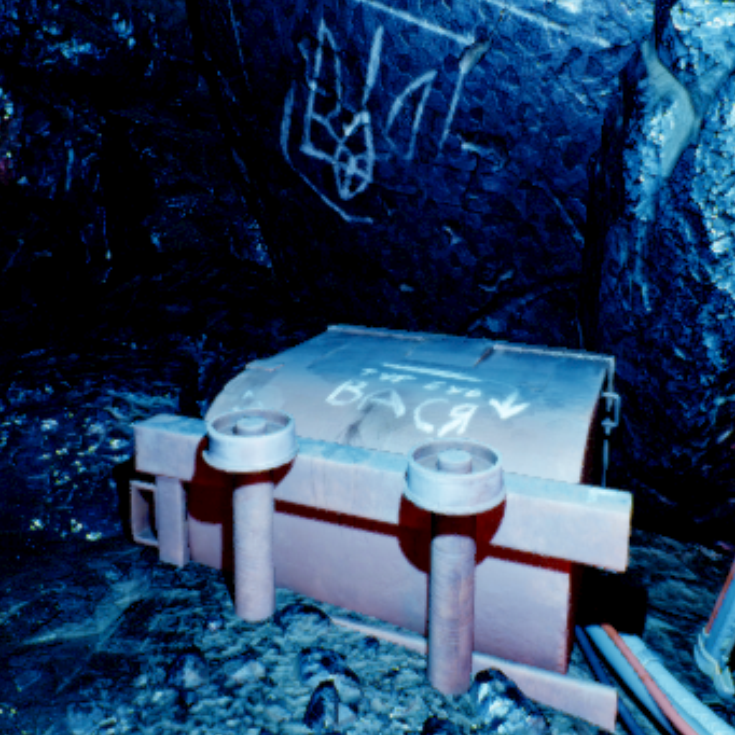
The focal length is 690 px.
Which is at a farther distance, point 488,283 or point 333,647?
point 488,283

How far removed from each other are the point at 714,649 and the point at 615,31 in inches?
86.2

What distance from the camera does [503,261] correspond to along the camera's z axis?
3420 millimetres

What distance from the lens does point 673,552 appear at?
121 inches

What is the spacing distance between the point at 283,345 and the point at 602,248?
182 centimetres

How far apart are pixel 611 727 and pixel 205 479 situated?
55.6 inches

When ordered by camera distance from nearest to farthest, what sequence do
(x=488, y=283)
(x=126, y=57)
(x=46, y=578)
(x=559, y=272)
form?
(x=46, y=578)
(x=559, y=272)
(x=488, y=283)
(x=126, y=57)

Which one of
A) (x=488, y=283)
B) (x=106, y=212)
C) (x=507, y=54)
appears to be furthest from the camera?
(x=106, y=212)

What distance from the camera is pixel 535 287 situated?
345cm

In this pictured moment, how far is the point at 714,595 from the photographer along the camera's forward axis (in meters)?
2.82

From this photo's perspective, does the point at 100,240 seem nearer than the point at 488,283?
No

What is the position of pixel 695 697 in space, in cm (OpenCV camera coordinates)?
(93, 91, 202)

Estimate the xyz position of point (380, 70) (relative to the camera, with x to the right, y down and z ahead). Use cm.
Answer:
(6, -136, 299)

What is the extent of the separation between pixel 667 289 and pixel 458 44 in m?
1.33

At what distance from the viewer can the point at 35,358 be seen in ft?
12.9

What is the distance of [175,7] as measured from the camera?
14.2ft

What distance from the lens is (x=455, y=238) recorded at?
11.3 ft

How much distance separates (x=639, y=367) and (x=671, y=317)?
296 mm

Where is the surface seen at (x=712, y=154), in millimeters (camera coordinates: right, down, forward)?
(1189, -737, 2206)

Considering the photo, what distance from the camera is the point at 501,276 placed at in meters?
3.49

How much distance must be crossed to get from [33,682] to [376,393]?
1.25 meters

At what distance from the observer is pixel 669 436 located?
8.90 ft

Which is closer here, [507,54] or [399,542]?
[399,542]
